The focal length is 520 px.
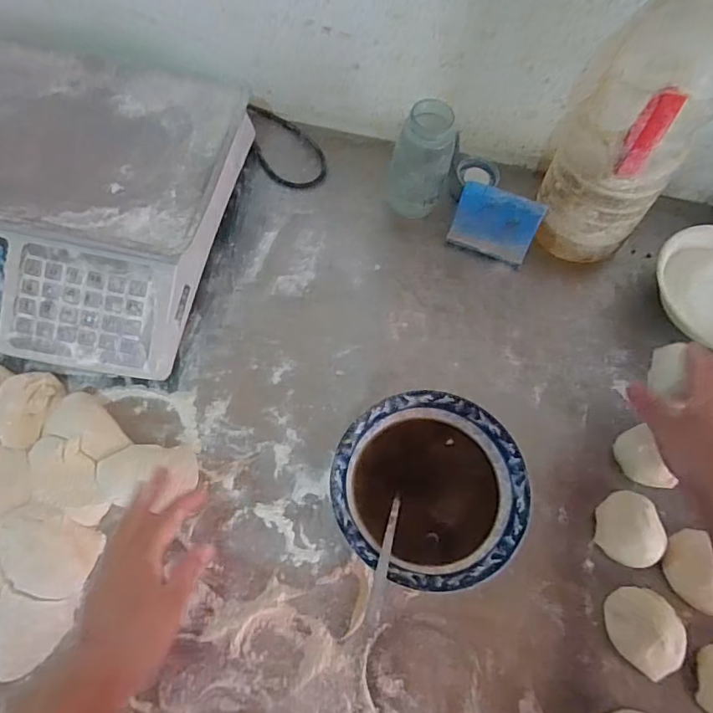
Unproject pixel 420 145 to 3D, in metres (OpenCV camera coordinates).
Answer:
(0.070, -0.231, 0.572)

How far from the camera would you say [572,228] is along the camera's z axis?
595 millimetres

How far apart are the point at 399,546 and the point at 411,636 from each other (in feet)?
0.260

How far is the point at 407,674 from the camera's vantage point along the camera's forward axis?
45.5cm

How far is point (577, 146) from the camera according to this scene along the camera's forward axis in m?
0.535

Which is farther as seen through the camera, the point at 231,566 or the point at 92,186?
the point at 92,186

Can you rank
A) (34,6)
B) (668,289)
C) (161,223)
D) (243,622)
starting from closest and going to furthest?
(243,622) → (161,223) → (668,289) → (34,6)

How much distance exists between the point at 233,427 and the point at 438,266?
1.008 feet

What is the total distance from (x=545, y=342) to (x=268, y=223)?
1.194 feet

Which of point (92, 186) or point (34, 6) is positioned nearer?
point (92, 186)

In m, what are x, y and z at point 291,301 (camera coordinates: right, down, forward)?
(-0.076, -0.064, 0.610)

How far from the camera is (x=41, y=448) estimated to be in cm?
49.4

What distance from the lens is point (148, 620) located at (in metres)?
0.355

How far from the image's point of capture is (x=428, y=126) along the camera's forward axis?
21.90 inches

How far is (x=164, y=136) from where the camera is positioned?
22.42 inches

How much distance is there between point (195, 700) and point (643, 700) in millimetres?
384

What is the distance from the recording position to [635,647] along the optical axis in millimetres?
451

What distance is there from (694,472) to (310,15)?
0.600m

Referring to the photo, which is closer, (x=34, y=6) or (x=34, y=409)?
(x=34, y=409)

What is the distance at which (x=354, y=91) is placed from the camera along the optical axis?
664mm

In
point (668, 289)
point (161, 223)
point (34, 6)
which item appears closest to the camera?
point (161, 223)

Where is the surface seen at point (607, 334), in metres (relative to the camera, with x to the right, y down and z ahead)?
(0.288, -0.025, 0.600)

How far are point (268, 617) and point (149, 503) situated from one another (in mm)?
151
